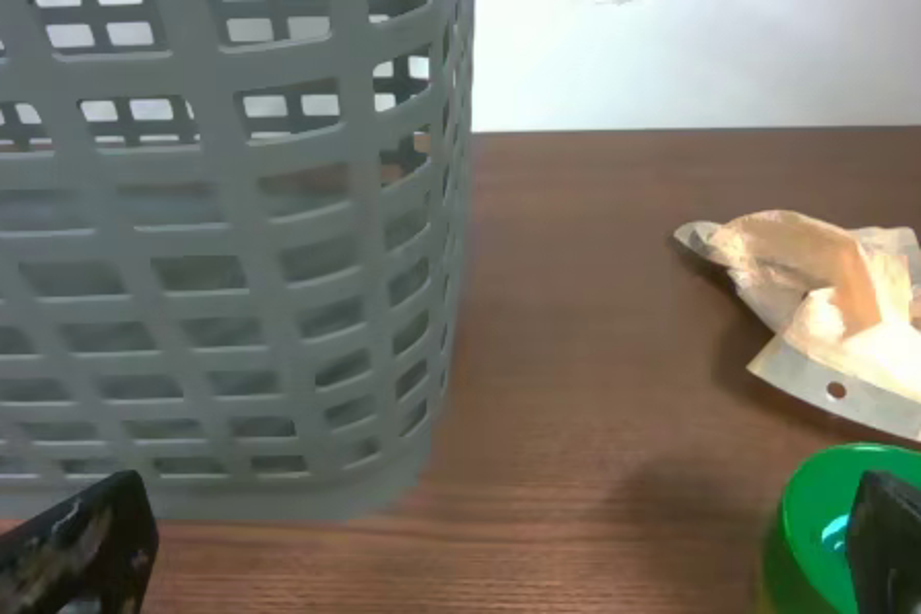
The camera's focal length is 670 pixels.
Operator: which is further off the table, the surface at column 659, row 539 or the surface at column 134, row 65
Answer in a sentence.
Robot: The one that's higher is the surface at column 134, row 65.
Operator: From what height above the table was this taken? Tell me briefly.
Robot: The camera is 24.4 centimetres above the table.
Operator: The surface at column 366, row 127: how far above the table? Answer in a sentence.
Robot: Measured up from the table, the surface at column 366, row 127 is at 17.9 centimetres.
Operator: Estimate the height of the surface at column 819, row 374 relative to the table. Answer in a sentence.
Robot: Relative to the table, the height of the surface at column 819, row 374 is 4.2 centimetres.
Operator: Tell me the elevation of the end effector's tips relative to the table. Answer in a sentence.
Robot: To bring its tips level with the table, the hand must descend 16.2 centimetres.
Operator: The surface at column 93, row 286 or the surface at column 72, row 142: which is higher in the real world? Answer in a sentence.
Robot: Of the surface at column 93, row 286 and the surface at column 72, row 142, the surface at column 72, row 142 is higher.
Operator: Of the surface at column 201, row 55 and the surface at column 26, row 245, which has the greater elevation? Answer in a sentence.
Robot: Of the surface at column 201, row 55 and the surface at column 26, row 245, the surface at column 201, row 55 is higher.
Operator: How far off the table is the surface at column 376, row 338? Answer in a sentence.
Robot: The surface at column 376, row 338 is 10.4 centimetres above the table.
